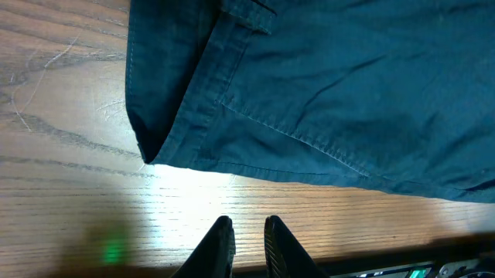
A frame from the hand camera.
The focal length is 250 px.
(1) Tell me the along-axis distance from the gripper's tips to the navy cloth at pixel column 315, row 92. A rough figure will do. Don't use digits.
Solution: Five inches
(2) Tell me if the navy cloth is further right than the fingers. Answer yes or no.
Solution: Yes
